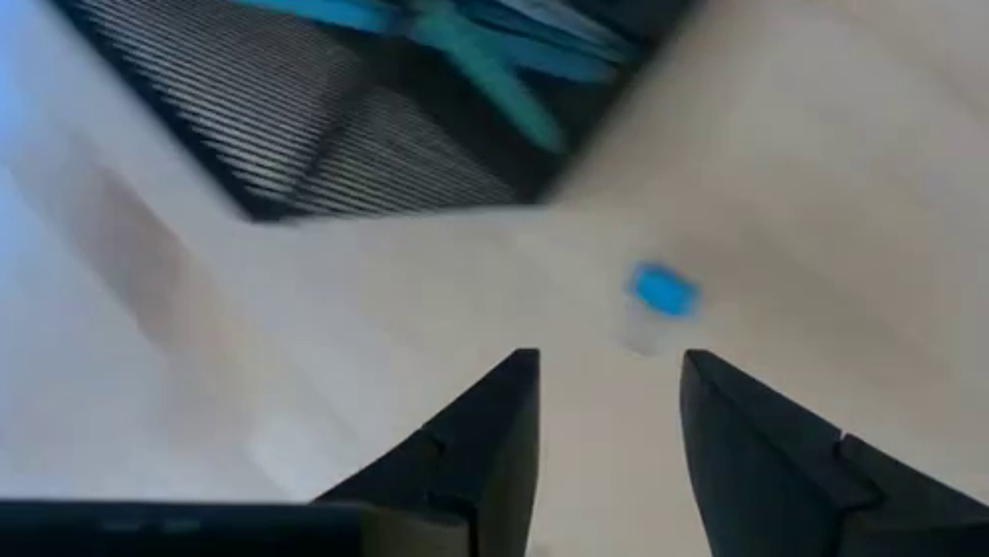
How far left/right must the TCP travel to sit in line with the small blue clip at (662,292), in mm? Right 18 millimetres.
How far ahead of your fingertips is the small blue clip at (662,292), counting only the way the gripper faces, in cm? 6 centimetres.
